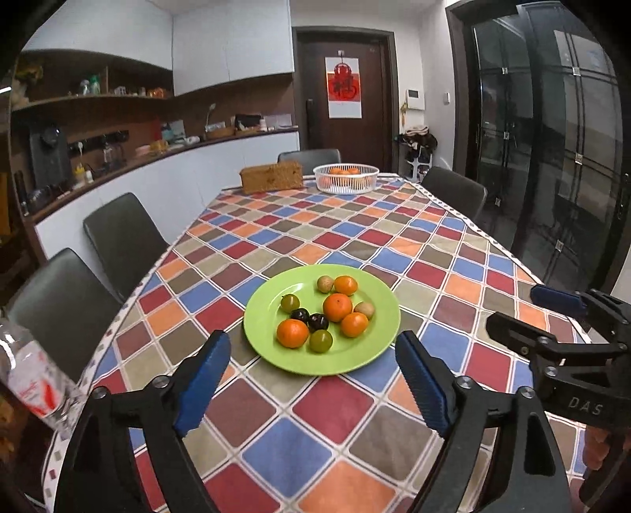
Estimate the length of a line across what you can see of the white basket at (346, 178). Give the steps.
Real span ≈ 23.7 cm
Opposite edges: (314, 178), (377, 178)
Span in the image = 377 − 314 = 63 px
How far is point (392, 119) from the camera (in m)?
1.970
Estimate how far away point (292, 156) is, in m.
1.254
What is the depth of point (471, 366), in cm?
24.7
